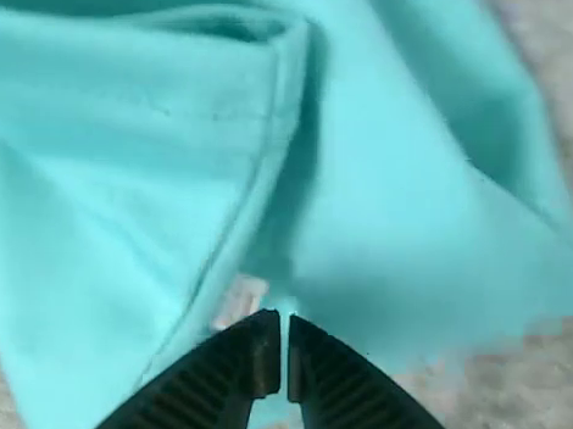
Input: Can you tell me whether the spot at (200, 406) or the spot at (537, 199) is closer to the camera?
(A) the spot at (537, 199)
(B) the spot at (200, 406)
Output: (B)
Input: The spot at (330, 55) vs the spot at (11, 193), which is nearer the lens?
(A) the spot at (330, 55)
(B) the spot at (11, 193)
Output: (A)
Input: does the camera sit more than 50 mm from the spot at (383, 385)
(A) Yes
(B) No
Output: (A)
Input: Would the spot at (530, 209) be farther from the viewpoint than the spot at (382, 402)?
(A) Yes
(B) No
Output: (A)
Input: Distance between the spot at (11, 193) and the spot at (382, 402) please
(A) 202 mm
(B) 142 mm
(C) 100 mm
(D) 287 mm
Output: (C)
